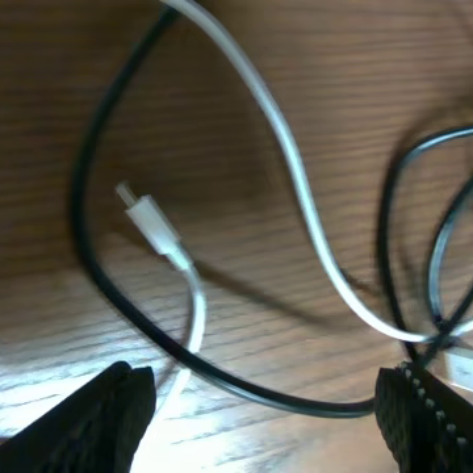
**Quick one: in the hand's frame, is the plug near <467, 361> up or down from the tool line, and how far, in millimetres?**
down 47

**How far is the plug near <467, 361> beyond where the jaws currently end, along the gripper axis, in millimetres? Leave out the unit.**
59

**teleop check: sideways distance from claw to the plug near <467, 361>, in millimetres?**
right 80

